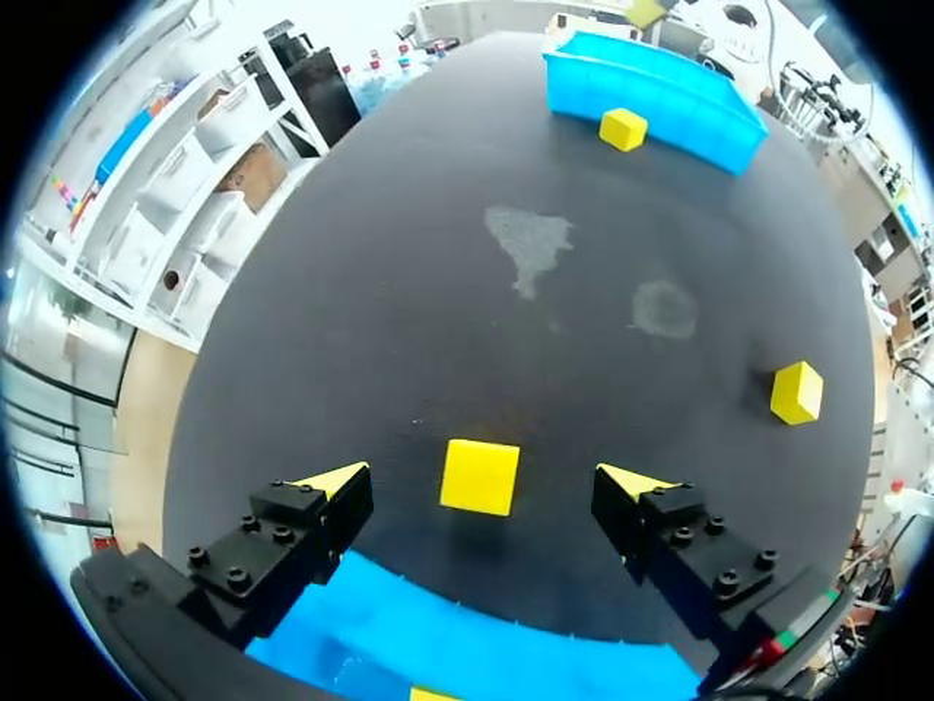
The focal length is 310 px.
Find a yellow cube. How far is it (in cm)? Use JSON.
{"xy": [477, 482], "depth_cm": 12.3}
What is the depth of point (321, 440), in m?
0.166
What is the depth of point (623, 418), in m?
0.152
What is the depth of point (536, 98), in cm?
25.0
